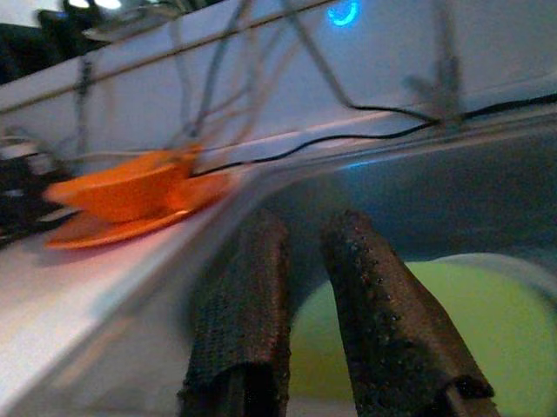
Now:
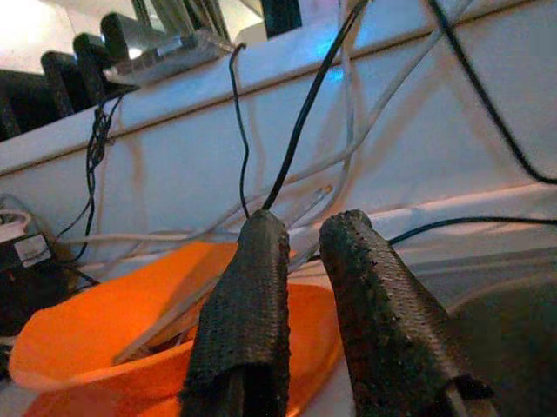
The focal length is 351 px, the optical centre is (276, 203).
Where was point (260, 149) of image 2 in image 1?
[196, 89]
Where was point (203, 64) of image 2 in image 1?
[155, 27]
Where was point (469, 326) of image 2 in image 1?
[301, 190]
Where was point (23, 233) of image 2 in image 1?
[30, 151]
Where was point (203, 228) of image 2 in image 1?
[161, 146]
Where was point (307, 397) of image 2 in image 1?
[198, 212]
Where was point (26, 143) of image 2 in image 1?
[29, 83]
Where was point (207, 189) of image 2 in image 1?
[163, 118]
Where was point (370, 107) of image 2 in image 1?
[264, 60]
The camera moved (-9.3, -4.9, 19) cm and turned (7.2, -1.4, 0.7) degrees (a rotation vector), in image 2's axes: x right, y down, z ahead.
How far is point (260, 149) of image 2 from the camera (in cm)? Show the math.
Match in image 1: (196, 89)
Lens distortion: small
With the camera's turn undone = (196, 89) rotated by (-7.2, 1.4, -0.7) degrees = (206, 137)
Shift in x = 206 - 260 = -54 px
Pixels from centre = 206 - 276 = -70 px
Depth = (focal length * move right - pixels from centre * move ahead) / shift = (351 * (-9.3) - (-70) * 19) / (-54) = (-3264.3 - (-1330)) / (-54) = -1934.3 / (-54) = 35.8 cm
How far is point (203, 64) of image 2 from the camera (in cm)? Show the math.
Match in image 1: (155, 27)
Lens distortion: small
With the camera's turn undone = (155, 27) rotated by (-7.2, 1.4, -0.7) degrees = (169, 82)
Shift in x = 169 - 203 = -34 px
Pixels from centre = 169 - 276 = -107 px
Depth = (focal length * move right - pixels from centre * move ahead) / shift = (351 * (-9.3) - (-107) * 19) / (-34) = (-3264.3 - (-2033)) / (-34) = -1231.3 / (-34) = 36.2 cm
